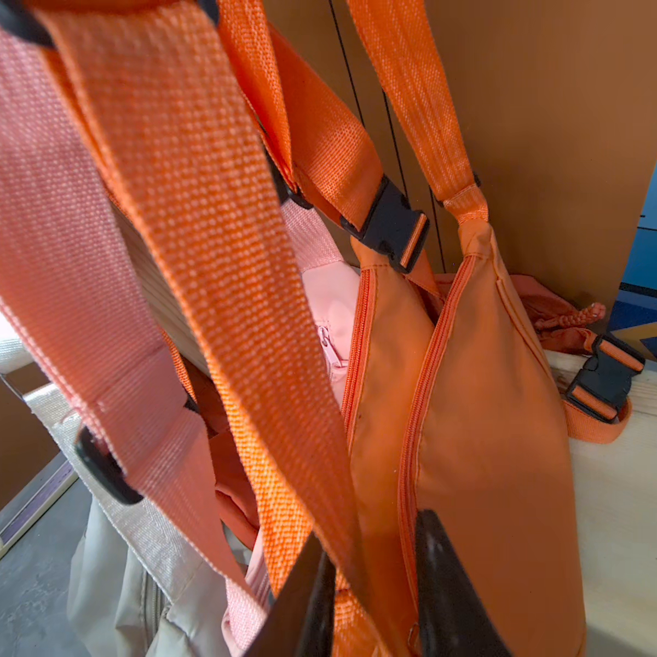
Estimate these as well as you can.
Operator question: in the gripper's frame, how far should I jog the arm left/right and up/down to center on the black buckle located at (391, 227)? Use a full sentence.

Move the gripper 0.8 cm to the right and 3.2 cm up.

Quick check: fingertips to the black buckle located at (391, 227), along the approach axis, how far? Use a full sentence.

Only counting the approach direction, the black buckle located at (391, 227) is forward of the fingertip plane by 17.8 cm.

